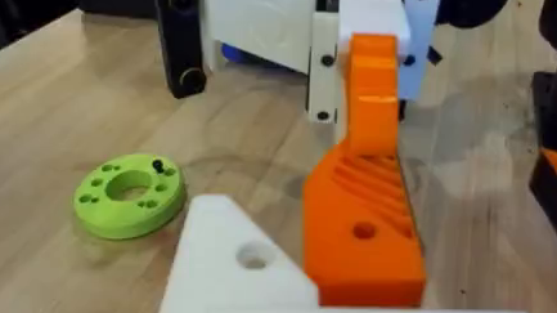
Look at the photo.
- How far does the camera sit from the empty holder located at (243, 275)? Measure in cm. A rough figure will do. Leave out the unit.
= 13
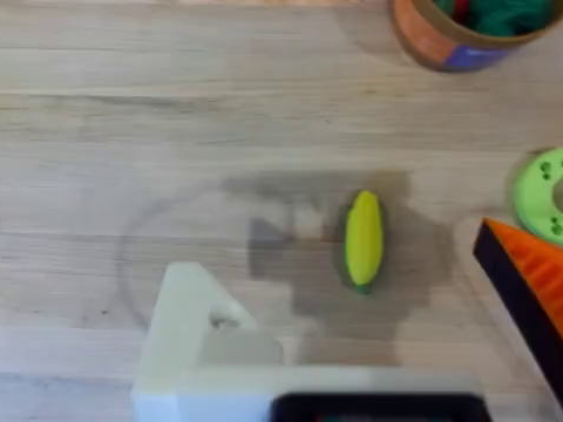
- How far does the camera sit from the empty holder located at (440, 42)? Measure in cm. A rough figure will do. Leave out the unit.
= 35
